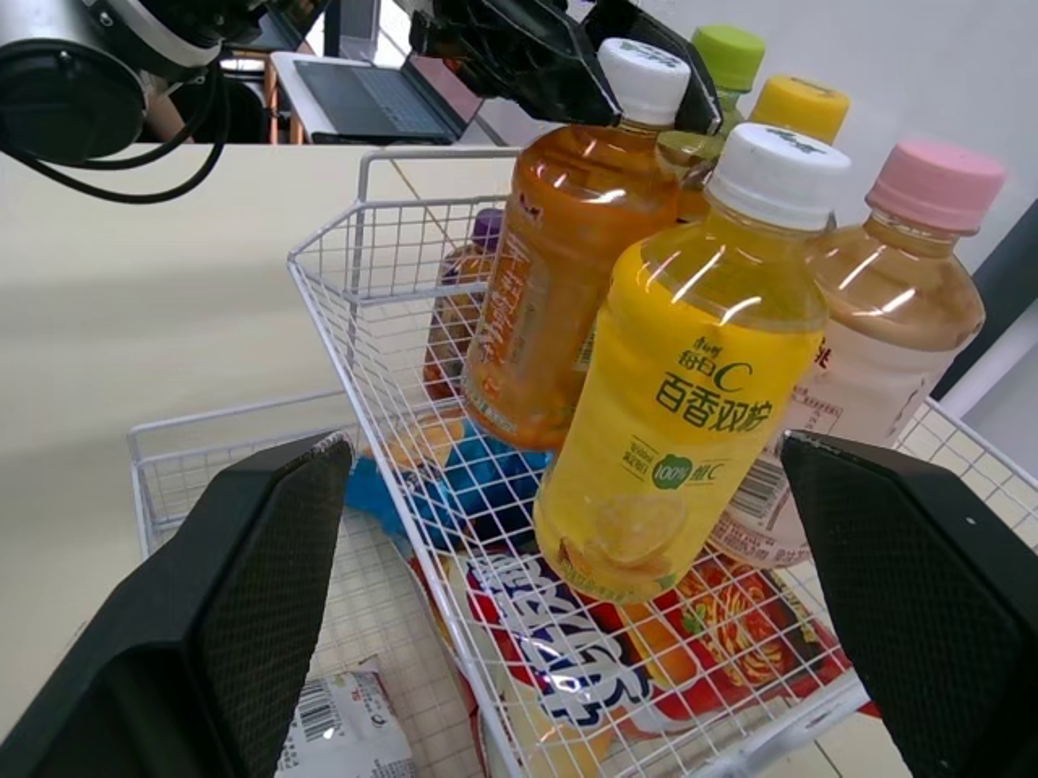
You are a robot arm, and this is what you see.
Sorting the laptop and the pink-capped bottle located at (905, 308) by pixel row counted from the top, largest first, which ends up first in the list: the pink-capped bottle located at (905, 308) or the laptop?
the pink-capped bottle
Counting the pink-capped bottle located at (905, 308) and the yellow-capped bottle located at (711, 316), how many lie further left in the image than the yellow-capped bottle located at (711, 316): one or none?
none
Once the picture is given a quarter turn to the left, is the laptop positioned lower or higher than the pink-capped bottle located at (905, 308)?
lower
Passing an item from the spot of the laptop to the spot of the yellow-capped bottle located at (711, 316), which image direction does it move: left or right?
right
Would a photo of the pink cap located at (938, 185) taken from the same distance as one of the yellow-capped bottle located at (711, 316) show it smaller?
yes
